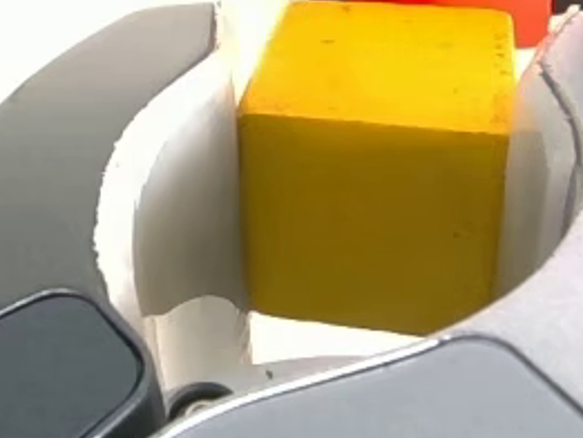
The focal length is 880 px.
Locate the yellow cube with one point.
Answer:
[378, 159]

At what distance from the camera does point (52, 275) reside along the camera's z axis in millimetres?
76

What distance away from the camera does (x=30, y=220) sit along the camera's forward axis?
8.1 centimetres

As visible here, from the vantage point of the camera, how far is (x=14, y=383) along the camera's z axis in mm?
68

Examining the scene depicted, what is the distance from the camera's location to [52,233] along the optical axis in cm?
7.9

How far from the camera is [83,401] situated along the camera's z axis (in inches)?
2.63

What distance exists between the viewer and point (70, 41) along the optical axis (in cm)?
24.0

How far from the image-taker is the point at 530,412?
0.060 m
